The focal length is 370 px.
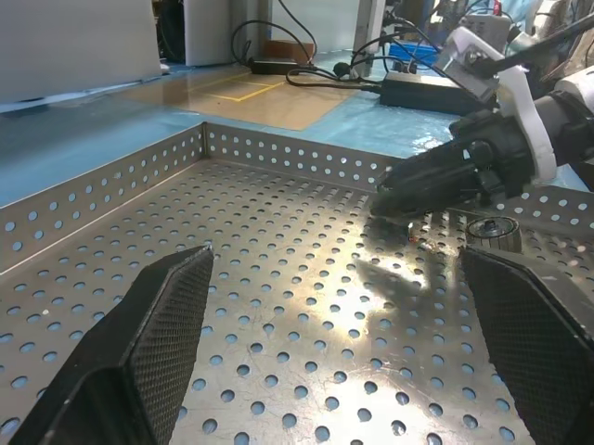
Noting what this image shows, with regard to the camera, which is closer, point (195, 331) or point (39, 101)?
point (195, 331)

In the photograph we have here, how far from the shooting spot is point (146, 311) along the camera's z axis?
67 mm

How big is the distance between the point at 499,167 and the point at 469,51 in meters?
0.079

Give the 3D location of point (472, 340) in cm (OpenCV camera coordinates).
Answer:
(9.7, 6.4, 19.7)

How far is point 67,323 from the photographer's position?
192 millimetres

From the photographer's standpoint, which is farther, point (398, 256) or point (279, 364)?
point (398, 256)

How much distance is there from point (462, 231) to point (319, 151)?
0.153m

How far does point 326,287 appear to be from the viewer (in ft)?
0.754

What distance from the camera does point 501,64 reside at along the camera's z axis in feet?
0.752

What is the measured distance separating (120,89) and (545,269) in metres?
0.735

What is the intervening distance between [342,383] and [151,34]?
2.457 feet

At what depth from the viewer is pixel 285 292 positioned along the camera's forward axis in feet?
0.738

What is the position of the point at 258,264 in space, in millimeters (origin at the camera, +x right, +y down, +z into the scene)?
(-26, 27, 247)

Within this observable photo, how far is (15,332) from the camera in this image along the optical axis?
0.184 m

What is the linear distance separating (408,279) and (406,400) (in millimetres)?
92

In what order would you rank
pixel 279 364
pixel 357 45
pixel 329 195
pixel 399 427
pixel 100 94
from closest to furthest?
pixel 399 427
pixel 279 364
pixel 329 195
pixel 100 94
pixel 357 45

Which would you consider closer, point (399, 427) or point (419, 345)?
point (399, 427)

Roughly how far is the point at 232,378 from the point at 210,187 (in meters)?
0.210

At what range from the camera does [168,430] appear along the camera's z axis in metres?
0.069

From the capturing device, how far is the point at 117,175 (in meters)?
0.291

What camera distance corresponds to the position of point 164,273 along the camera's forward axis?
0.078 metres

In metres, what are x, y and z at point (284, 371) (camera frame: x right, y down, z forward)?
(-0.006, 0.071, 0.174)

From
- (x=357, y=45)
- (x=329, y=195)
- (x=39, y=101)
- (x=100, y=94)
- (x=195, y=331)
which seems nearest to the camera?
(x=195, y=331)
